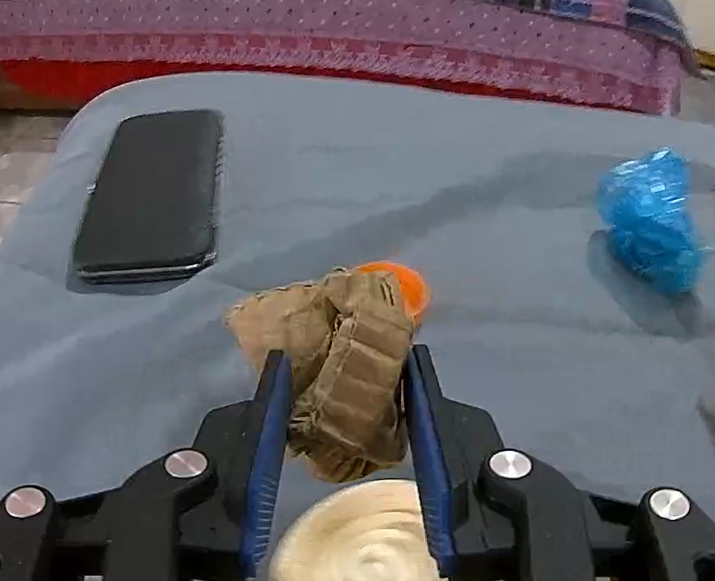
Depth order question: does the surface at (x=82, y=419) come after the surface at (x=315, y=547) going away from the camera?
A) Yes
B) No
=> A) Yes
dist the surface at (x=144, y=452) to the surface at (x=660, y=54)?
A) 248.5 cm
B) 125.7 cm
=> B) 125.7 cm
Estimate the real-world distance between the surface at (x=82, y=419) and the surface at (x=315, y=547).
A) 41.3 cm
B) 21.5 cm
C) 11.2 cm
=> C) 11.2 cm
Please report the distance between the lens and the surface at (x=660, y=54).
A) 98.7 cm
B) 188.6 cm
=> A) 98.7 cm
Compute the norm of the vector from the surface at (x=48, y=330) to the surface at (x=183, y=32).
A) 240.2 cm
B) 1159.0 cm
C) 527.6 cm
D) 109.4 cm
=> D) 109.4 cm
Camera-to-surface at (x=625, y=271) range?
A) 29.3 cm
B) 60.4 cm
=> A) 29.3 cm
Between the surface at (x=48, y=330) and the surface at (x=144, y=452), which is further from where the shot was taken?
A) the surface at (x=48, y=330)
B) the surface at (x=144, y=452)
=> A) the surface at (x=48, y=330)
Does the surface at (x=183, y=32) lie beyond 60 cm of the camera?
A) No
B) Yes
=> B) Yes
